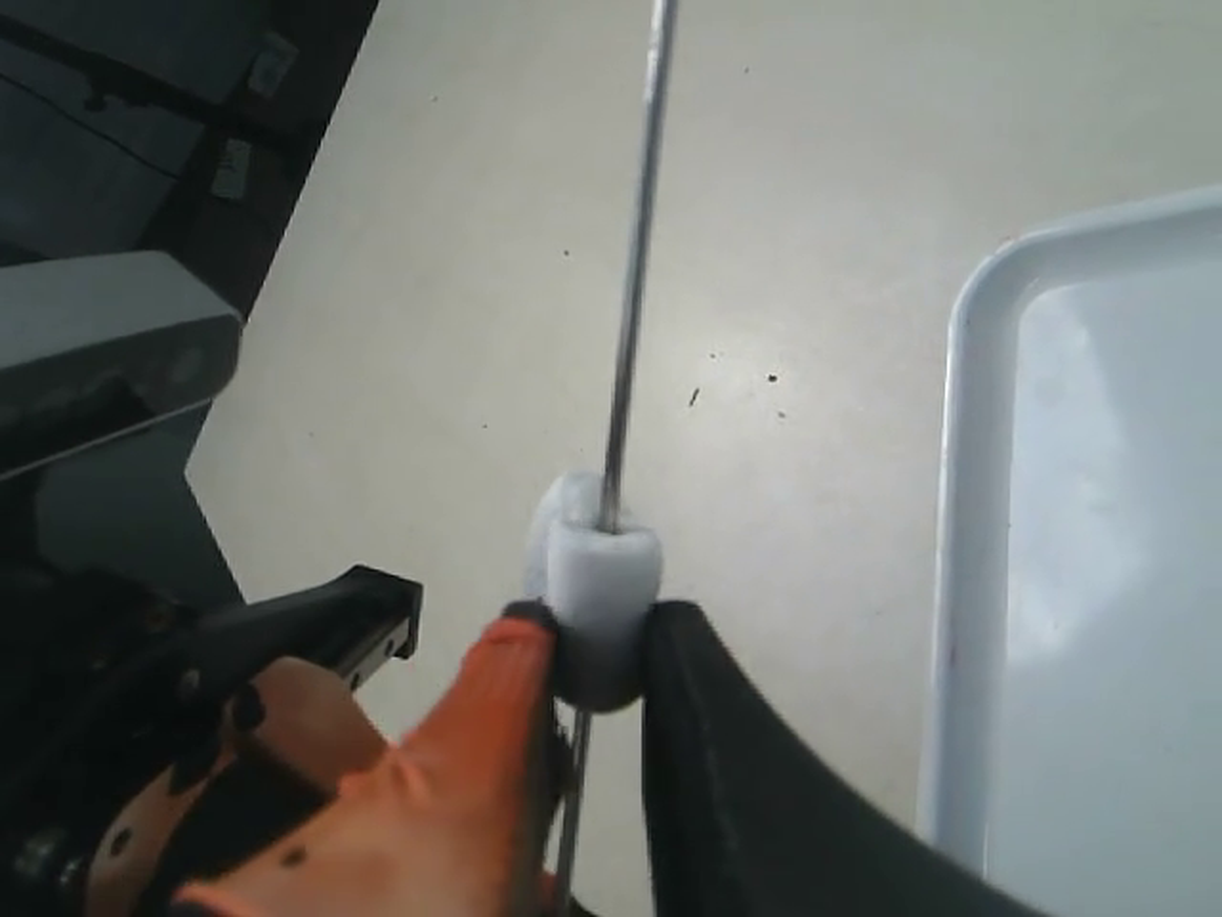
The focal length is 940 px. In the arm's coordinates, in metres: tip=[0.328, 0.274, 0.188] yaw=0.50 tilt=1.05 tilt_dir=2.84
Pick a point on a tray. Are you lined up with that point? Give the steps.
Tray: pixel (1072, 774)
Going straight down, the gripper lands at: (1188, 707)
Offset right in the image ≈ -0.031 m
Offset up in the image ≈ -0.017 m
Image right, in the arm's axes = (cos(yaw), sin(yaw)) = (cos(0.50), sin(0.50)) = (0.878, 0.479)
Image up, in the arm's axes = (-sin(yaw), cos(yaw)) = (-0.479, 0.878)
Move = offset right × image right + offset up × image up = -0.031 × (0.878, 0.479) + (-0.017) × (-0.479, 0.878) = (-0.019, -0.030) m
Goal = tip + move = (0.328, 0.274) + (-0.019, -0.030) = (0.309, 0.244) m
Distance to move = √((-0.019)² + (-0.030)²) = 0.036 m
Lined up (within 0.02 m)? 0.036 ≥ 0.02, so no
